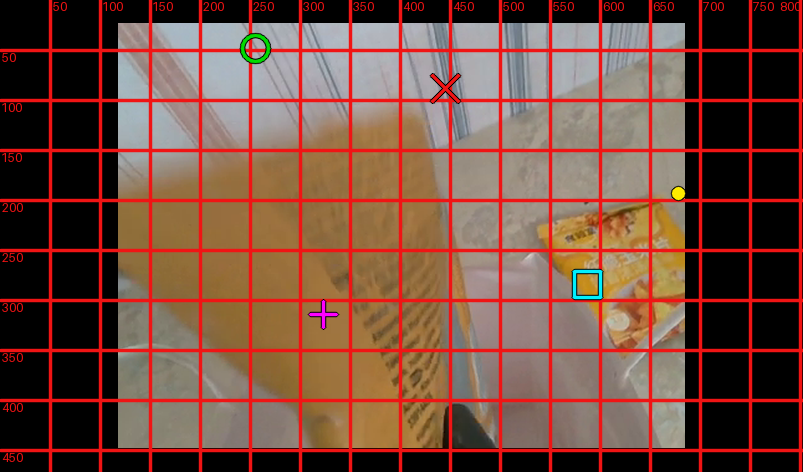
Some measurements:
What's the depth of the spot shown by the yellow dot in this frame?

51.4 cm.

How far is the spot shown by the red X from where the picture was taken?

57.5 cm.

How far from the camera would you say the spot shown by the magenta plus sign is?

5.9 cm.

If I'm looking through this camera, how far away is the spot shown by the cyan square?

45.6 cm.

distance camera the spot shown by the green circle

46.8 cm.

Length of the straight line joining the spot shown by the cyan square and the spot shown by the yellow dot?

16.0 cm.

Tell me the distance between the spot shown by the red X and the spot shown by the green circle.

21.8 cm.

